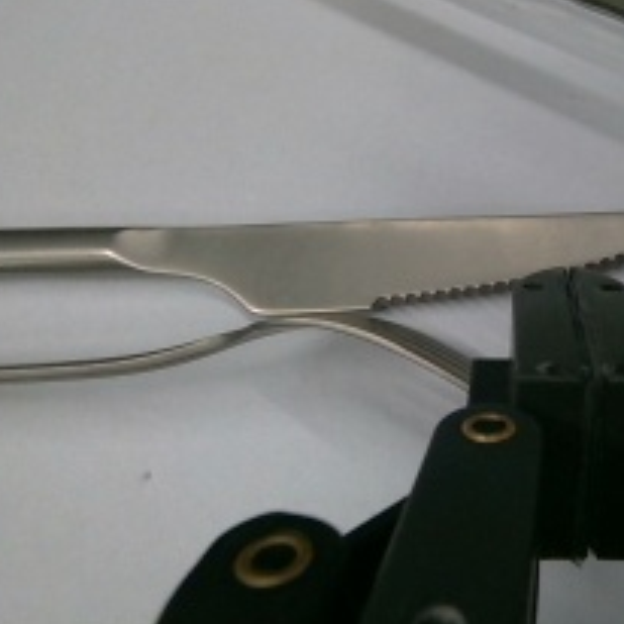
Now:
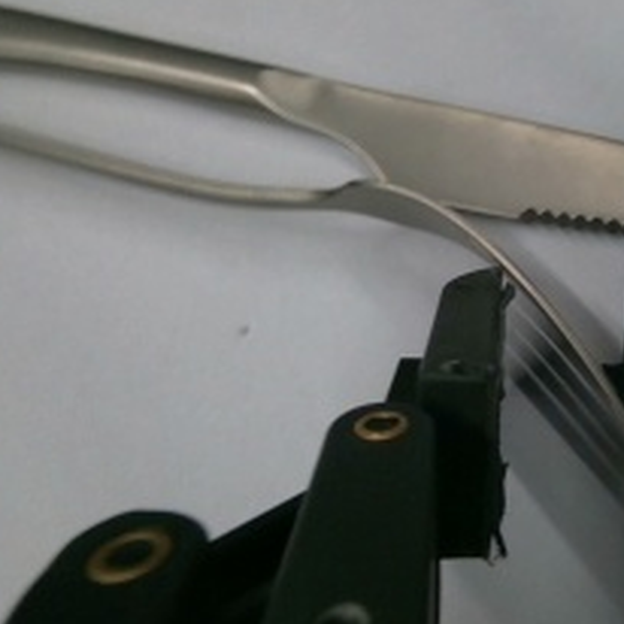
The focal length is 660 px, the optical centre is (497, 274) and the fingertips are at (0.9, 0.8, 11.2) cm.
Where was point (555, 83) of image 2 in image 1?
[383, 179]
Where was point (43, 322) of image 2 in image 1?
out of view
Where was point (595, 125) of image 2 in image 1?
[425, 208]
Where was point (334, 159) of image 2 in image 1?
[200, 297]
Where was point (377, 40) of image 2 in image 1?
[218, 180]
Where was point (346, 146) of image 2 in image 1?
[206, 282]
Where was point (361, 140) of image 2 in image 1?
[217, 274]
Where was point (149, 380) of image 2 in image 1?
[64, 548]
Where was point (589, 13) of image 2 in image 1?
[400, 110]
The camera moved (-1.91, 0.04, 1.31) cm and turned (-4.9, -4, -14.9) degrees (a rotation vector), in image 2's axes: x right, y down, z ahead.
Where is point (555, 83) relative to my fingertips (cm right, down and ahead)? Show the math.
Match in image 1: (383, 179)
Lens distortion: small
Without the rotation = (383, 179) rotated by (4.9, 4, 14.9) degrees = (464, 102)
Parallax in x = 464 - 555 = -91 px
Pixels from centre = 464 - 497 = -33 px
Depth = (focal length * move right - pixels from centre * move ahead) / parallax = (660 * (-1.91) - (-33) * 1.31) / (-91) = (-1260.6 - (-43.23)) / (-91) = -1217.37 / (-91) = 13.4 cm
Right of the camera = (x - centre x) * depth / focal length = (555 - 497) * 13.4 / 660 = 1.2 cm
Down from the camera = (y - centre y) * depth / focal length = (83 - 274) * 13.4 / 660 = -3.9 cm
Offset = (right, down, depth) - fingertips = (1.2, -3.9, 13.4) - (0.9, 0.8, 11.2) = (0.3, -4.7, 2.2) cm
Between the fingers? no
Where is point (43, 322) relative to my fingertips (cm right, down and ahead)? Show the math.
Match in image 1: out of view, so can't triangulate
Estimated depth ~ 12.7 cm
Right of the camera = (x - centre x) * depth / focal length = (43 - 497) * 12.7 / 660 = -8.7 cm
Down from the camera = (y - centre y) * depth / focal length = (322 - 274) * 12.7 / 660 = 0.9 cm
Offset = (right, down, depth) - fingertips = (-8.7, 0.9, 12.7) - (0.9, 0.8, 11.2) = (-9.6, 0.1, 1.5) cm
Between the fingers? no
